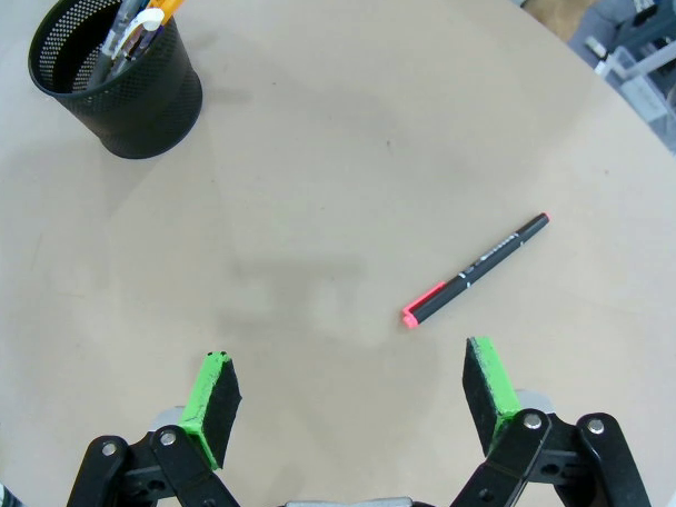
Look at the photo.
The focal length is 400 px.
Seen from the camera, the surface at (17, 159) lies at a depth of 23.1 cm.
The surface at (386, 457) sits 23.6 cm from the camera.
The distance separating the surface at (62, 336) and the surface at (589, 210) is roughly 39.7 cm.
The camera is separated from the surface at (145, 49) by 15.5 cm.
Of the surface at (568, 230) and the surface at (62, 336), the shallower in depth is the surface at (62, 336).
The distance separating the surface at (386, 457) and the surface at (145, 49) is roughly 26.8 cm.
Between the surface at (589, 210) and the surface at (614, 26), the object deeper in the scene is the surface at (614, 26).
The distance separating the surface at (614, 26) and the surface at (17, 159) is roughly 204.1 cm.
